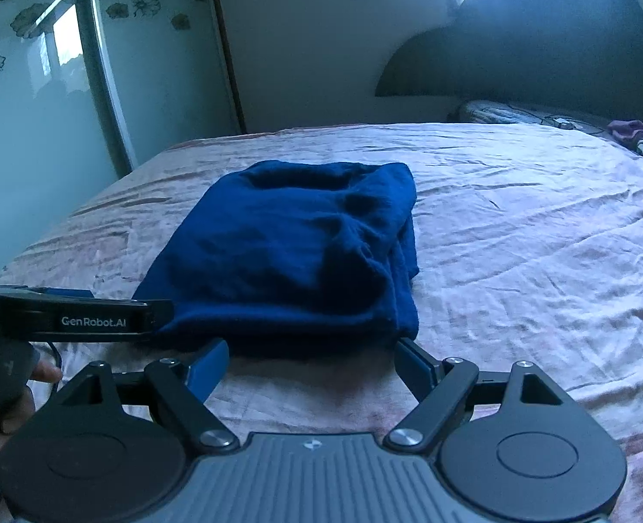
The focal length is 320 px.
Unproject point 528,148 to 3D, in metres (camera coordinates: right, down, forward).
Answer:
(0.377, -0.205, 0.471)

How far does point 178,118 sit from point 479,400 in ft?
4.79

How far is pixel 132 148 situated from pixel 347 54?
1042 millimetres

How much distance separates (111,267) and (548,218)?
1.604 feet

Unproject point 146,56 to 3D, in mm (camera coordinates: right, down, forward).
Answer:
(-684, -818, 947)

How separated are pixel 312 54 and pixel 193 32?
1.953ft

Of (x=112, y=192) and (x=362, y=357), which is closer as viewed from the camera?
(x=362, y=357)

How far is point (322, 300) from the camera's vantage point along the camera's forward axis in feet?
0.65

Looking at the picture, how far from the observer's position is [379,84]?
134.6cm

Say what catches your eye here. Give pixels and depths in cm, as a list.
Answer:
- garment [298,255]: 23.4 cm

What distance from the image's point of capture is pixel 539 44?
95.5cm

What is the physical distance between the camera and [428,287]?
8.91 inches

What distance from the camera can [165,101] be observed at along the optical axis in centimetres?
110.3

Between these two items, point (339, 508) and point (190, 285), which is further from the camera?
point (190, 285)

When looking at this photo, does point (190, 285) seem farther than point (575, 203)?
No

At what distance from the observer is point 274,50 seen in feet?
4.50

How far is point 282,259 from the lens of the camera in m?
0.23

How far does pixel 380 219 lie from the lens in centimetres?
23.5
